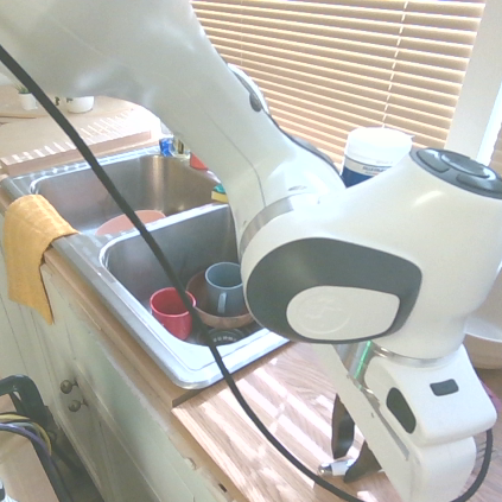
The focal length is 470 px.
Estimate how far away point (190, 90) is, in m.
0.319
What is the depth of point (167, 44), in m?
0.252
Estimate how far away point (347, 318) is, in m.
0.294
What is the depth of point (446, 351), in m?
0.334
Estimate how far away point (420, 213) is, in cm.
27.7
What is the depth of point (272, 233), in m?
0.297
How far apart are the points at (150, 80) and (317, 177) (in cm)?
13.6
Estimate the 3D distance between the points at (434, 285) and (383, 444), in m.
0.163
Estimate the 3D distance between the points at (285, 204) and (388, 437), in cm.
21.5
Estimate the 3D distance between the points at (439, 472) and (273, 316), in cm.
16.9
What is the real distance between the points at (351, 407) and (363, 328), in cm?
16.8
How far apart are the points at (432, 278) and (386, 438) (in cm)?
16.0
